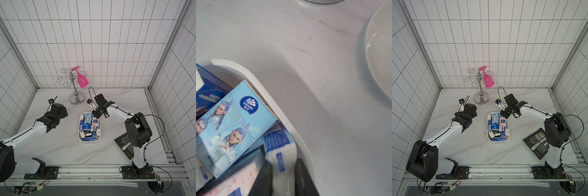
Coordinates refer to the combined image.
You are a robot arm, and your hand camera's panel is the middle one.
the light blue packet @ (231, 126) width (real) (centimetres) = 5.1
